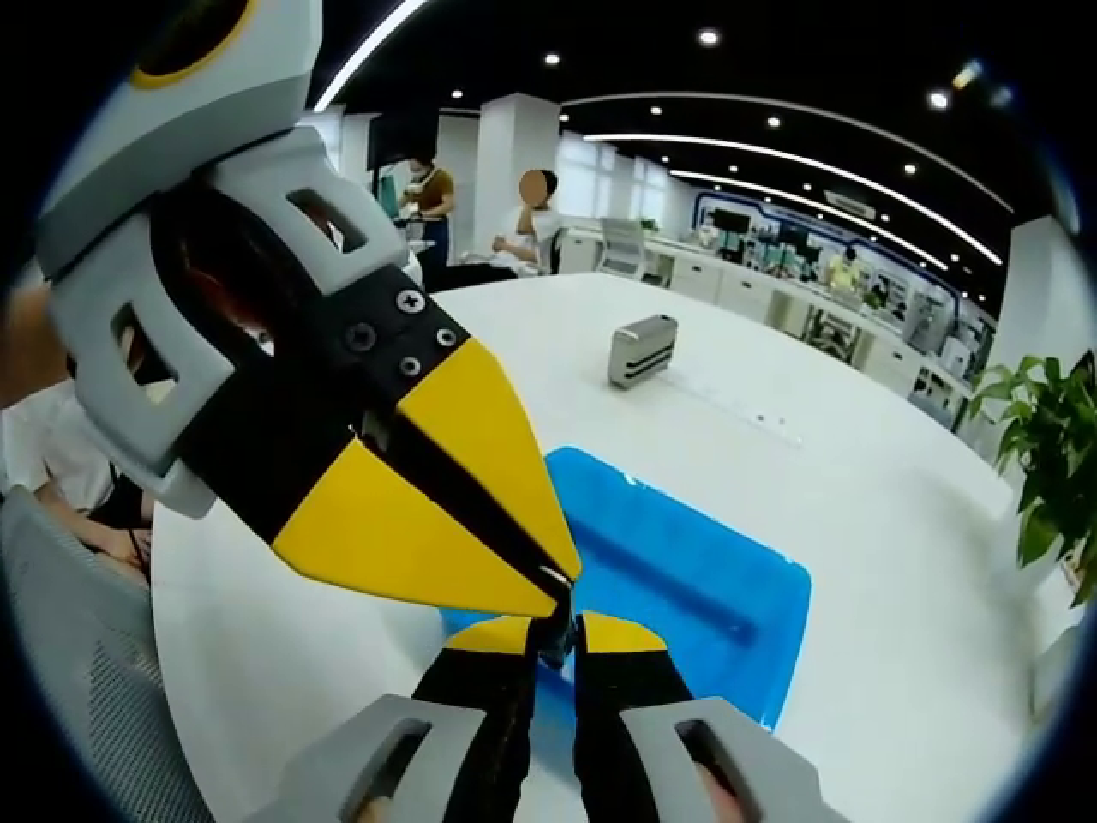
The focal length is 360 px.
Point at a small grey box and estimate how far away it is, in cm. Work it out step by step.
Location: (641, 350)
Opposite edges: (642, 321), (642, 381)
Span in the image = 381 - 321 = 60 px
True span ≈ 7.0 cm
Distance from the camera = focal length * true span / span in the image = 360 * 7.0 / 60 = 42.0 cm
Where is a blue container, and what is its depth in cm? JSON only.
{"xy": [725, 600], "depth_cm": 17.9}
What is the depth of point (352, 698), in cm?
12.3
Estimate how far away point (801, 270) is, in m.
3.60
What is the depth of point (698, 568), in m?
0.18
